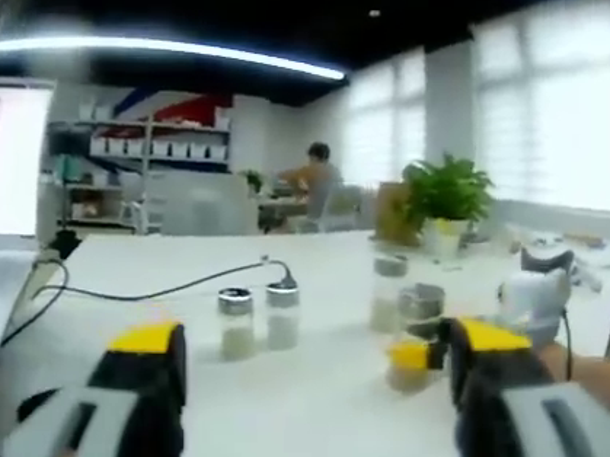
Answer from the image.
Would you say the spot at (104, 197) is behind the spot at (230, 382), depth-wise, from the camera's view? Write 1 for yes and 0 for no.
1

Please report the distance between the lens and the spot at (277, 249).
1.030m

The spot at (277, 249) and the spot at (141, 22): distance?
3.556m

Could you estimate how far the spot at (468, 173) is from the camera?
0.962m

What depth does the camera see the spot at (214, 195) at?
1.558m

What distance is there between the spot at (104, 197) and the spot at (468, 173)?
5.101m

